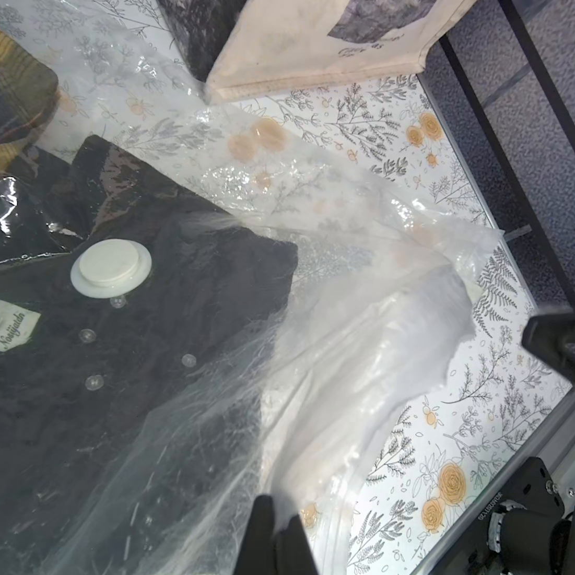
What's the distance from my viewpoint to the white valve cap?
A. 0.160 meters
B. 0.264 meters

B

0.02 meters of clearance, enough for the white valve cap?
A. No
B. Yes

A

